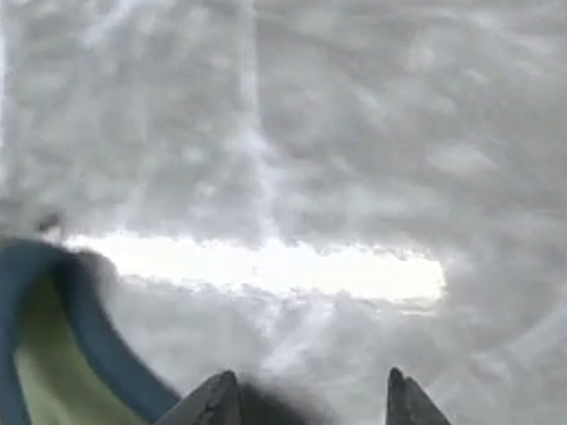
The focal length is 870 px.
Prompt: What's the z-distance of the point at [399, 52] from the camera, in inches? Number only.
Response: 12.0

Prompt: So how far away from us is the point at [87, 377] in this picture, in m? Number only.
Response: 0.328

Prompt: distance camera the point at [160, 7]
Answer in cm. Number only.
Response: 34.0

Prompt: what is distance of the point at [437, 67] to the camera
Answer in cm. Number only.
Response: 30.0

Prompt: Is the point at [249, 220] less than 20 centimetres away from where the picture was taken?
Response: Nope.

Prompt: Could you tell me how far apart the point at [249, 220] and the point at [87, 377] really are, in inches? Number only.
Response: 3.4

